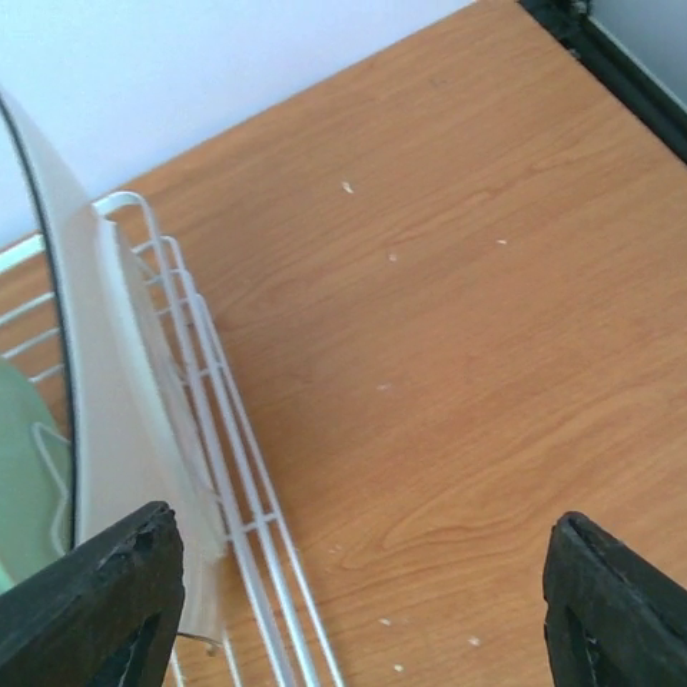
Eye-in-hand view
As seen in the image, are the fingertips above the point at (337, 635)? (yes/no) yes
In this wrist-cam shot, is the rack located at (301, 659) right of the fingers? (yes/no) no
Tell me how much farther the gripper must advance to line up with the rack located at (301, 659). 11.9 centimetres
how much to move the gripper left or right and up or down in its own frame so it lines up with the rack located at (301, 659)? 3.6 centimetres left and 22.4 centimetres down
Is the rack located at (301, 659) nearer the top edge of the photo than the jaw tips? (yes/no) no
